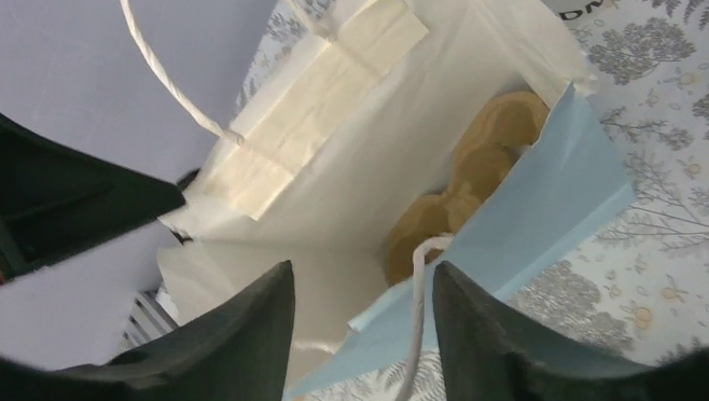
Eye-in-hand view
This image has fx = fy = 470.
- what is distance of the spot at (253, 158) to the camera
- Approximately 10.6 inches.
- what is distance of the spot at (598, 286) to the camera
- Approximately 14.7 inches.
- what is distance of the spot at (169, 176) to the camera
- Approximately 27.4 inches.
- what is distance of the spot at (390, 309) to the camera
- Approximately 7.5 inches.
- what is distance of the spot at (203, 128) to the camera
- Approximately 27.8 inches.
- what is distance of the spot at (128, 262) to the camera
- Approximately 28.1 inches.
